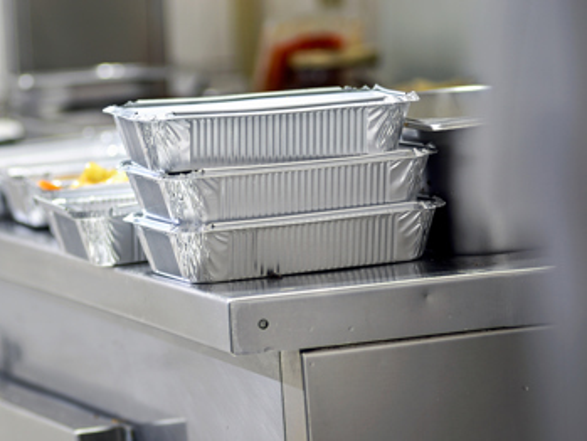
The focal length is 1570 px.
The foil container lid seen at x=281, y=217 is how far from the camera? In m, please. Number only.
1.084
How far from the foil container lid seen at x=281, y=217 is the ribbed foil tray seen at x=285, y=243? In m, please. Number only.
0.020
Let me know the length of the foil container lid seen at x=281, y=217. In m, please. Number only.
0.224
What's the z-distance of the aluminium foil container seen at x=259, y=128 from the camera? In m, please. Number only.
1.079
